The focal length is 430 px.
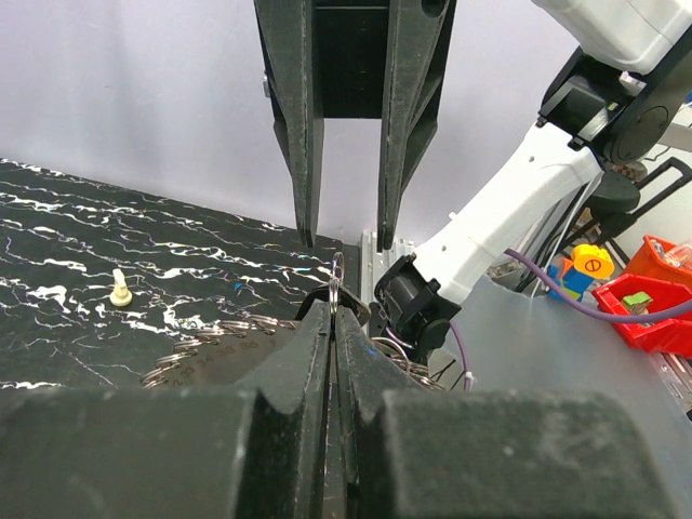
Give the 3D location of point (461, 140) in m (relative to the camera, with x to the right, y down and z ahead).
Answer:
(0.193, -0.193, 0.663)

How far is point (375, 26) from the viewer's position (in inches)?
6.43

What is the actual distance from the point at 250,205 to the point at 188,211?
0.102m

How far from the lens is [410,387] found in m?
0.079

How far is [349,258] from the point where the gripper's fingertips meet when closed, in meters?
0.570

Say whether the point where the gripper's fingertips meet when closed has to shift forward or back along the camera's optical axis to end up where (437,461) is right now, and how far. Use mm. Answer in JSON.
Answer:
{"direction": "back", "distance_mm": 116}

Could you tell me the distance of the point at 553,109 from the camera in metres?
0.387

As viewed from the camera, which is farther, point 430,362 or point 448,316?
point 430,362

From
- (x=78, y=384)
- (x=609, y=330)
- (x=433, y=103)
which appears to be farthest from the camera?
(x=609, y=330)

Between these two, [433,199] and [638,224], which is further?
[638,224]

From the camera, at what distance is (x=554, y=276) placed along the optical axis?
780 mm

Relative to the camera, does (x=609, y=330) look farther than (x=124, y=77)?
Yes

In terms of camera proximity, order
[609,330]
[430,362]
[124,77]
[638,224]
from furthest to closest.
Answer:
[638,224], [609,330], [124,77], [430,362]

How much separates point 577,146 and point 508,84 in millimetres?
283

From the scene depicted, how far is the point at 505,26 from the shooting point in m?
0.560

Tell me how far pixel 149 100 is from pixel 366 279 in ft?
1.418

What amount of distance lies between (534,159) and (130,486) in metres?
0.434

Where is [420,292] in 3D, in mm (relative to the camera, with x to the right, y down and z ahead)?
(86, 31, 447)

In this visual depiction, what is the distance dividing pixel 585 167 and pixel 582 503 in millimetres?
410

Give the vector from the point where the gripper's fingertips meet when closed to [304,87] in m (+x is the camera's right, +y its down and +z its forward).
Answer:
(-0.010, -0.078, -0.006)

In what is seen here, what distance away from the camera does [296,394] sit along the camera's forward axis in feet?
0.239

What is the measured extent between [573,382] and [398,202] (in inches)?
23.52

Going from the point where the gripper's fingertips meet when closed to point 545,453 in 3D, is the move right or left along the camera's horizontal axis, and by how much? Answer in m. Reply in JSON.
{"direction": "right", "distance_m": 0.017}

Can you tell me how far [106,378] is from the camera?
43.3 cm

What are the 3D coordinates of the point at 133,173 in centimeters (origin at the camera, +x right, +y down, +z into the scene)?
(-35.0, -15.3, 71.9)

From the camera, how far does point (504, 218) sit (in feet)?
1.343

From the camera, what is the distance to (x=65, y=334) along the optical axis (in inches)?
18.14
